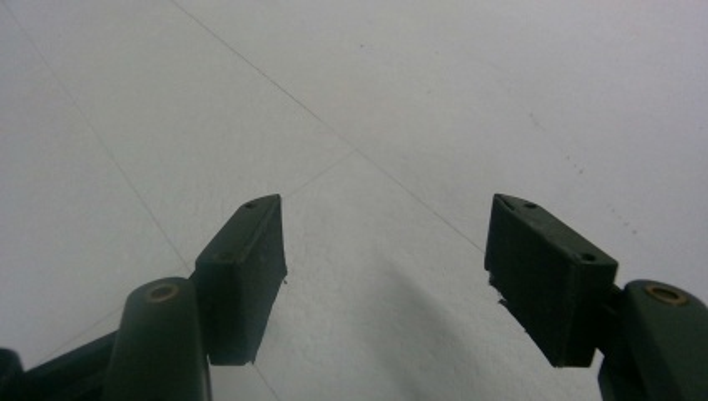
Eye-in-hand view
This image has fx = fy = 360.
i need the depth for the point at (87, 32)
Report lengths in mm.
239mm
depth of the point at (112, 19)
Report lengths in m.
0.249m
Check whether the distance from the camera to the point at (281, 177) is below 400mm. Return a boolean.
true
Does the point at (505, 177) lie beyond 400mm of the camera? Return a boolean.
false
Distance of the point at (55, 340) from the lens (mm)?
129mm
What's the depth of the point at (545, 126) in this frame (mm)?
192mm
